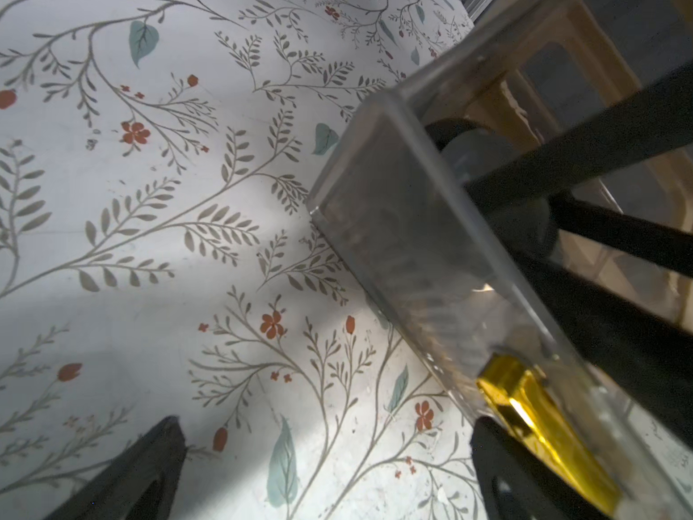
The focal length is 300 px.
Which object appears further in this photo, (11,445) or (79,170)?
(79,170)

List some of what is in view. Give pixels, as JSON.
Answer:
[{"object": "gold handle", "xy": [538, 421]}]

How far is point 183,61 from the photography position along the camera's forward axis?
173 millimetres

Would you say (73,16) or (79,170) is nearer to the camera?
(79,170)

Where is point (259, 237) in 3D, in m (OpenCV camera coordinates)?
(-0.048, -0.011, 0.163)

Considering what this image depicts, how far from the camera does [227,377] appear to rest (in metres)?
0.131

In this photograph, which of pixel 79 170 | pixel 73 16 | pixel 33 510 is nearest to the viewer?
pixel 33 510

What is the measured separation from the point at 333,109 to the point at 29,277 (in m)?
0.202

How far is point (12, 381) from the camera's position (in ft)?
0.310

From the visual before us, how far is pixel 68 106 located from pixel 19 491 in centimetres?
14.4

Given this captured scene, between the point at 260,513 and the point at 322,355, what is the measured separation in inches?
2.64

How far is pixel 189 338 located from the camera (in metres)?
0.128

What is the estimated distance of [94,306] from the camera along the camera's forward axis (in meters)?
0.113

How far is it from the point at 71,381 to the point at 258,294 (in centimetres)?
7.8

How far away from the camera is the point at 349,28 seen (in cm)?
28.2

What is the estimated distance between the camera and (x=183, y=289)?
133 mm

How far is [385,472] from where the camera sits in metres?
0.158

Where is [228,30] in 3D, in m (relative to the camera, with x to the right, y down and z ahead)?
(-0.081, -0.146, 0.200)
